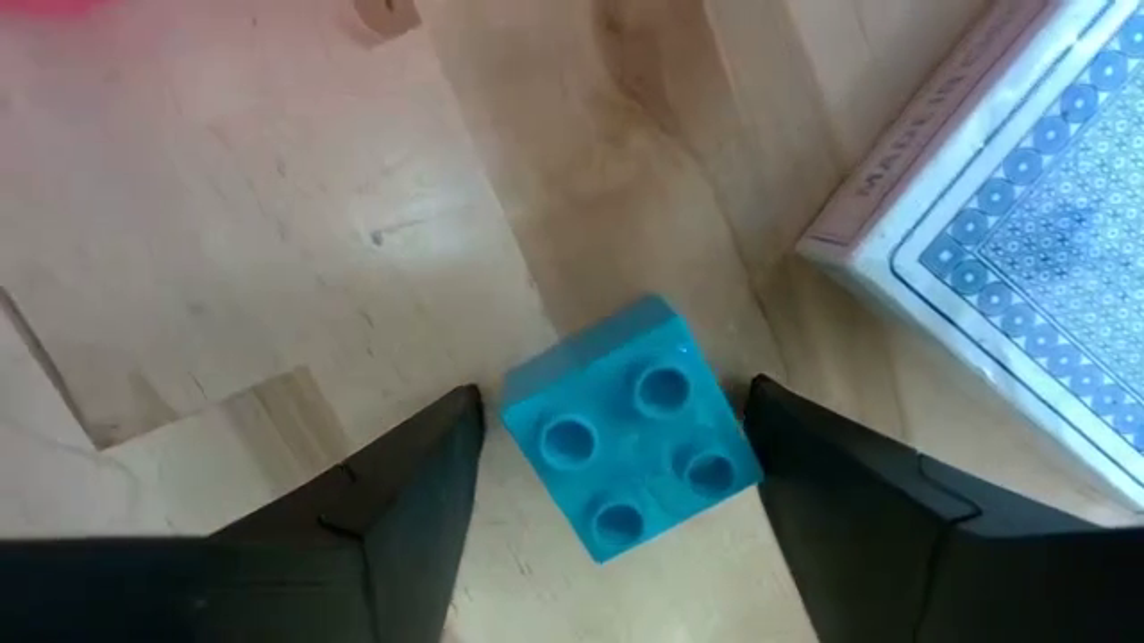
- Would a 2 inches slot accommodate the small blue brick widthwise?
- yes
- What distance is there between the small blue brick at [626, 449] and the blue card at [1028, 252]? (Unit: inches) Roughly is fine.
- About 3 inches.
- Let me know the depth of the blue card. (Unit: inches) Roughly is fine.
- 3 inches from the camera.
